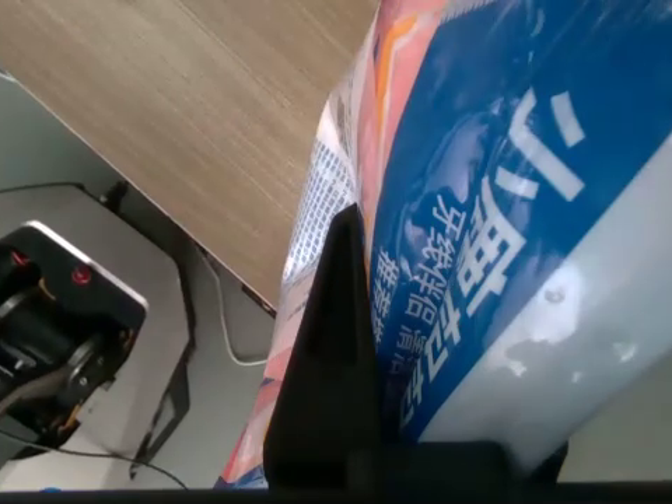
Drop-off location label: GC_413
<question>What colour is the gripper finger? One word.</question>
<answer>Black</answer>
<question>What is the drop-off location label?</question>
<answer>The drop-off location label is GC_413.</answer>
<question>What distance separates the spot at pixel (x=230, y=98) from the pouch at (x=552, y=240)?</question>
<answer>37.3 cm</answer>
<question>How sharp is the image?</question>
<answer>Slightly soft and blurry</answer>
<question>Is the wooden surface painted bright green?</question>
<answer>No, the wooden surface is brown.</answer>
